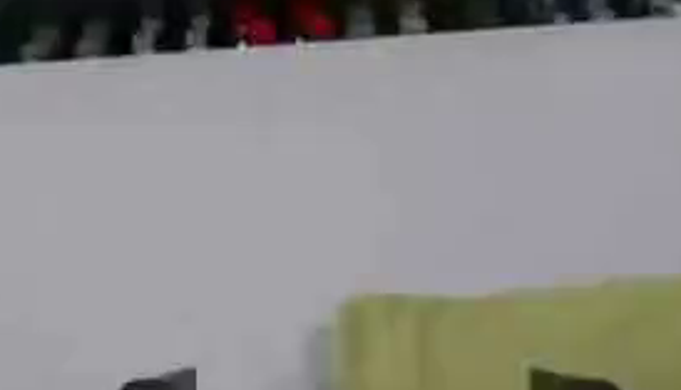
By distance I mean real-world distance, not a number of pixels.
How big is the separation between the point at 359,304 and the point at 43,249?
13.3 centimetres

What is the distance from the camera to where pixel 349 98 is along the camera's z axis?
0.442 metres

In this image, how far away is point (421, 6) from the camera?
116.0 centimetres

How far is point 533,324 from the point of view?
0.289 m

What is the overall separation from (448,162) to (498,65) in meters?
0.115

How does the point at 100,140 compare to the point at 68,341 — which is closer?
the point at 68,341

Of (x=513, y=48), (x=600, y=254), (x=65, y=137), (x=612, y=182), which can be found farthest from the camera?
(x=513, y=48)

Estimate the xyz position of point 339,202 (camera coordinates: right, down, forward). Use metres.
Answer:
(-0.001, 0.003, 0.355)

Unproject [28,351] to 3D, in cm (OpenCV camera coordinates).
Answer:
(-10.7, 5.4, 27.9)

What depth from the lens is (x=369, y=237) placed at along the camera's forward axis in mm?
333

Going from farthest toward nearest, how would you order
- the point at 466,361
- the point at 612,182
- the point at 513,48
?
the point at 513,48 → the point at 612,182 → the point at 466,361

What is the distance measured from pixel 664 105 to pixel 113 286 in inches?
11.48

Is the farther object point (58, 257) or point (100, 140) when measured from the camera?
point (100, 140)

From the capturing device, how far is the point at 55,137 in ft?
1.342

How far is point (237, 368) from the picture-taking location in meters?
0.271

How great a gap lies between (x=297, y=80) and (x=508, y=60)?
0.407ft

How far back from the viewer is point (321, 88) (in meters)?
0.451

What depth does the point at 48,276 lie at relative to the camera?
0.313 meters

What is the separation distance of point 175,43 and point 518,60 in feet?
2.283

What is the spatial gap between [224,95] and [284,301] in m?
0.176

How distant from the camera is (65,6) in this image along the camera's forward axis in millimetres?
1145

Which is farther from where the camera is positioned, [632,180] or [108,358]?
[632,180]

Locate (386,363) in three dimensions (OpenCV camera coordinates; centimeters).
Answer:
(1.5, 5.5, 27.1)
